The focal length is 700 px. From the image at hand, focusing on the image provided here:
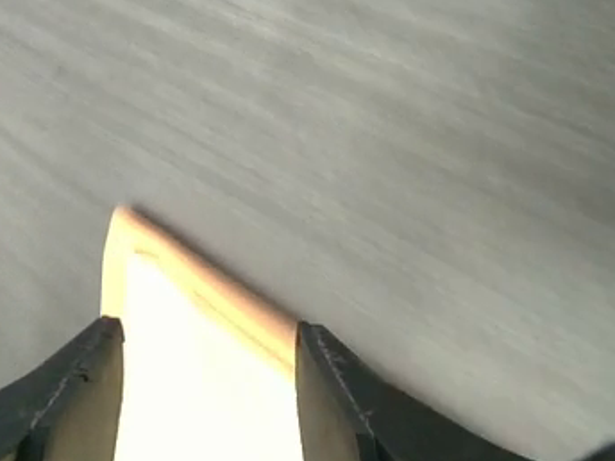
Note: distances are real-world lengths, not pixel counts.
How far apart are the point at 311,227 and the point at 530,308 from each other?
0.068 meters

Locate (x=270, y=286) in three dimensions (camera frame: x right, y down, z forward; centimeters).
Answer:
(-1.3, 1.9, 23.7)

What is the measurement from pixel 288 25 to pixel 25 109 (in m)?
0.149

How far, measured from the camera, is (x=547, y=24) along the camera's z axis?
0.163 m

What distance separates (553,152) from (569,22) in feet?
0.094

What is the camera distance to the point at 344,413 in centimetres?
9.5

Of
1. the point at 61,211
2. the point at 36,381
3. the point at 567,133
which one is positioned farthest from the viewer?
the point at 61,211

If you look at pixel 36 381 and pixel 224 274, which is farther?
pixel 224 274

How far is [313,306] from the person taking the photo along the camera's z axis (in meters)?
0.227

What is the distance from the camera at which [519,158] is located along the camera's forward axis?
0.574 feet

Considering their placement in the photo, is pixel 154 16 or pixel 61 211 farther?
pixel 61 211

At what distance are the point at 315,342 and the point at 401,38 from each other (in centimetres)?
9.1

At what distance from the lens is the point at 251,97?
218 millimetres

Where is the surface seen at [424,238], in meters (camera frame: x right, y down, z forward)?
(0.031, 0.002, 0.196)

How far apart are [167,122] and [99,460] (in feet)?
0.489

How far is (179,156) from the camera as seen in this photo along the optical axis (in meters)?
0.244

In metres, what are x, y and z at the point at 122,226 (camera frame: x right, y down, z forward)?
(-0.073, -0.002, 0.271)

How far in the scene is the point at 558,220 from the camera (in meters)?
0.174

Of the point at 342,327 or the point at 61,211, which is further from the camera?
the point at 61,211

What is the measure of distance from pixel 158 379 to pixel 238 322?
0.229ft

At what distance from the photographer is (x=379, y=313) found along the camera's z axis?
212mm

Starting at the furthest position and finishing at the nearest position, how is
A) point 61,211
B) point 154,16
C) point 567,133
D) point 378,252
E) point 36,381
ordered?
point 61,211 → point 154,16 → point 378,252 → point 567,133 → point 36,381

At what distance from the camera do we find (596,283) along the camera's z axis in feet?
0.566
